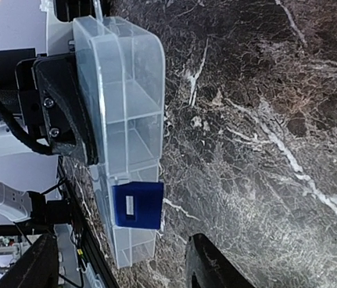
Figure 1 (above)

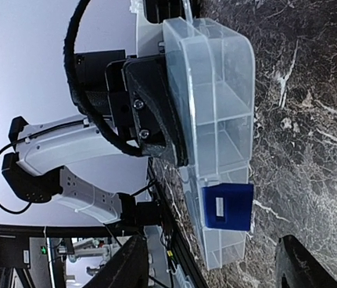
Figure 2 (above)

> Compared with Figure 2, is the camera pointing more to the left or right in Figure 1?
Right
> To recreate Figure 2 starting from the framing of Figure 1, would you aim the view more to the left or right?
Left
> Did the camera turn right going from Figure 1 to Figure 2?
No
